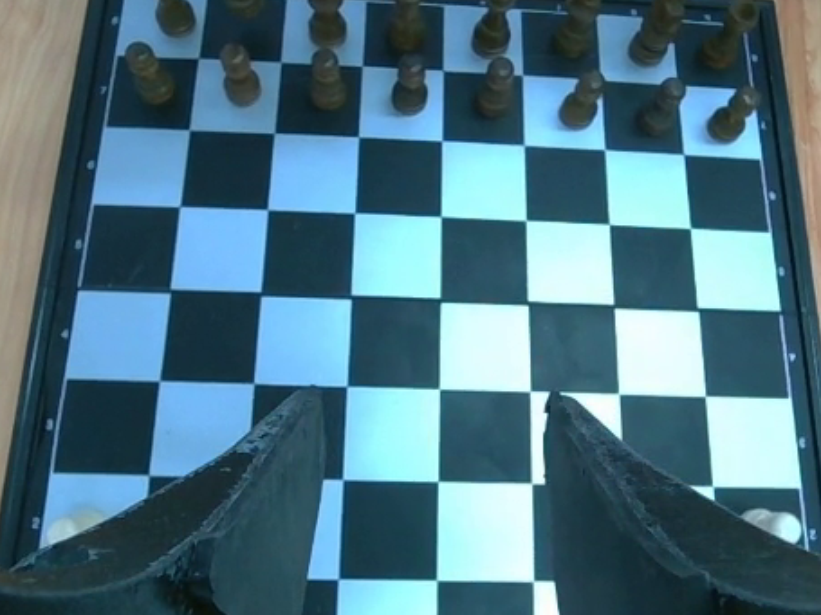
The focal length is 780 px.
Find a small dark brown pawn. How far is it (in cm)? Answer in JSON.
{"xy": [578, 109], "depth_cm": 33.5}
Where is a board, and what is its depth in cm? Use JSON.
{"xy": [446, 262], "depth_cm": 31.9}
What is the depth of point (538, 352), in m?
0.31
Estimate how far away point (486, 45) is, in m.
0.34
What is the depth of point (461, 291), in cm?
31.6
